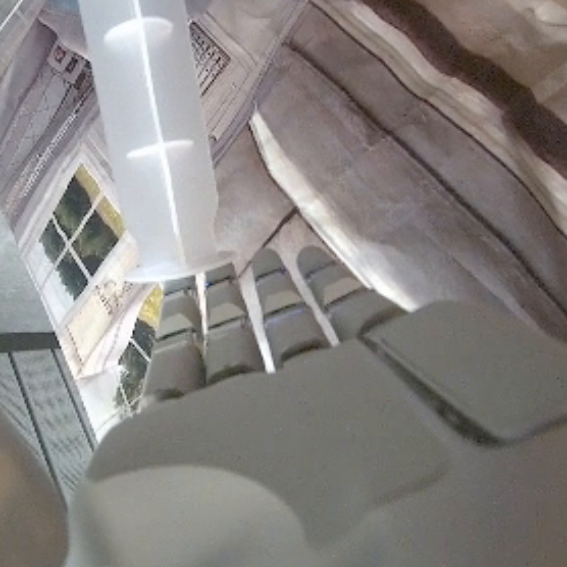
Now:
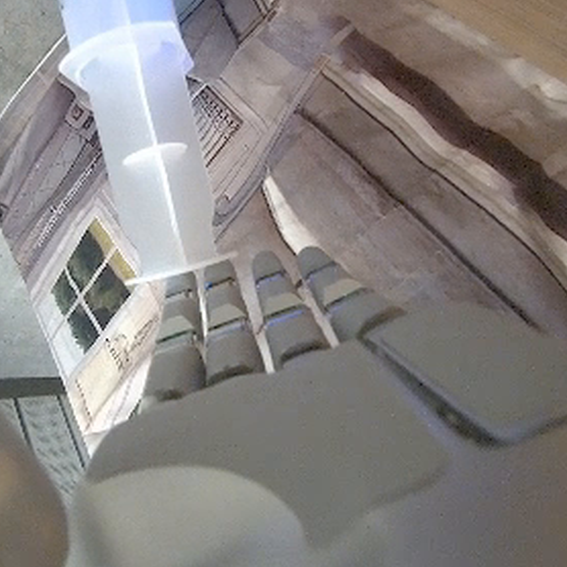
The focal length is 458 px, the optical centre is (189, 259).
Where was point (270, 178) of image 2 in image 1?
[257, 114]
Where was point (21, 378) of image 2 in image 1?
[15, 333]
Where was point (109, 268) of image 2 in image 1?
[96, 215]
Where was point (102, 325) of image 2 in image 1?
[92, 272]
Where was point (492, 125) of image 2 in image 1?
[483, 51]
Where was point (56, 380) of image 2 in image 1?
[49, 334]
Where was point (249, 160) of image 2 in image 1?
[237, 97]
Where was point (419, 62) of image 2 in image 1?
out of view
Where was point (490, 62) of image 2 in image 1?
out of view
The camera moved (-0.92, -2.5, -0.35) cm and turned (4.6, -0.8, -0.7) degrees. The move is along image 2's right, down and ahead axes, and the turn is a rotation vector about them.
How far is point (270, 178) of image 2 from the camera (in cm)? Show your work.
Same point in image 1: (257, 114)
Lens distortion: small, but non-square pixels can throw off triangulation
Depth: about 60.6 cm
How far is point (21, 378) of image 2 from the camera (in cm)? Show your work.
Same point in image 1: (15, 333)
Lens distortion: small, but non-square pixels can throw off triangulation
Depth: about 185.6 cm
